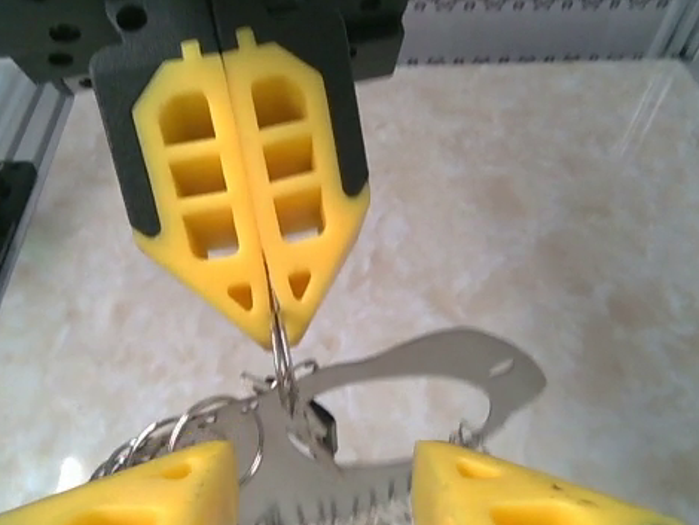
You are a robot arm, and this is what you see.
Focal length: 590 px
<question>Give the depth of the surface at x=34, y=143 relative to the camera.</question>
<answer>Approximately 0.575 m.</answer>
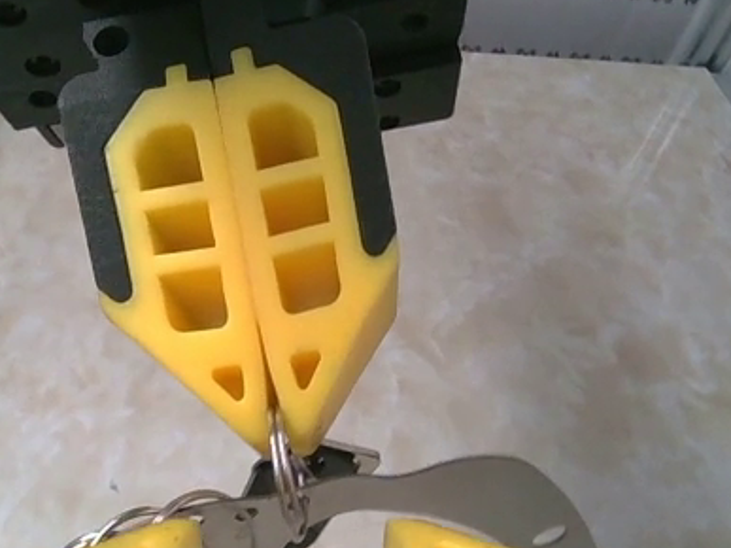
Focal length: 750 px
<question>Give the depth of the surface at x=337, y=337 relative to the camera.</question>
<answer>Approximately 0.121 m.</answer>
